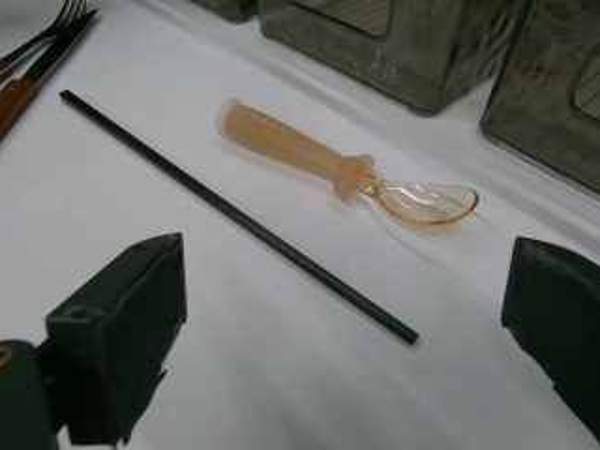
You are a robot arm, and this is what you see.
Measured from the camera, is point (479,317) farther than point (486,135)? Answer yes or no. No.
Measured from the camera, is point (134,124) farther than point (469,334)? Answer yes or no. Yes.
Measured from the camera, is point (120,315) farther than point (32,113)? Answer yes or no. No.
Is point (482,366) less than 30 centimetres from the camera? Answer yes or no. Yes.
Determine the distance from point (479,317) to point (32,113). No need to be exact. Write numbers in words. Twenty-six centimetres.
